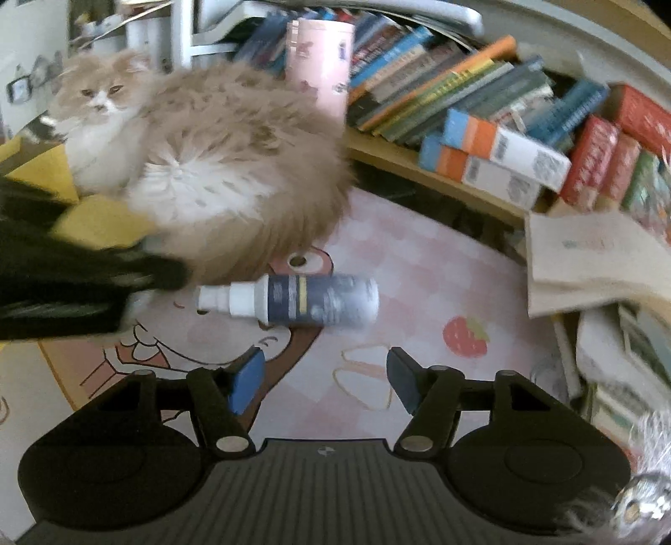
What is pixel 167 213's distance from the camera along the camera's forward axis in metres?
0.231

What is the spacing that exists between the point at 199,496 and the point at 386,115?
0.461 meters

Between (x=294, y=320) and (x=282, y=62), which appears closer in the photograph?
(x=294, y=320)

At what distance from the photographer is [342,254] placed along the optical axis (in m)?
0.276

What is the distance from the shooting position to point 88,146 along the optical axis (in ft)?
0.913

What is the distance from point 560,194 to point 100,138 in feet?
1.856

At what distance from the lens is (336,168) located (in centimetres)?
30.7

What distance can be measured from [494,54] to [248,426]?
443 millimetres

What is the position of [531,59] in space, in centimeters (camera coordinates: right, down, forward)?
(25.6, -27.1, 24.9)

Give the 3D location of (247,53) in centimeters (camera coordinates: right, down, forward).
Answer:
(-14.2, -42.0, 46.0)

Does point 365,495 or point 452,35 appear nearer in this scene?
point 365,495

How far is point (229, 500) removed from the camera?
0.040 metres

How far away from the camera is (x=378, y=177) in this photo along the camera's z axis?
415mm

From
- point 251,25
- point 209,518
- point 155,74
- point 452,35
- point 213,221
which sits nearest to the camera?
point 209,518

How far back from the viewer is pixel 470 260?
0.289 meters

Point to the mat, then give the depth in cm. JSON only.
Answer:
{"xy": [420, 268], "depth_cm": 27.2}

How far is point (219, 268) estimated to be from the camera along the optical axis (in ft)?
0.754

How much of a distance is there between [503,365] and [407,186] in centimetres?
29.6

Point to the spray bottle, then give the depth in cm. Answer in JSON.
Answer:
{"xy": [302, 300], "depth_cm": 19.4}
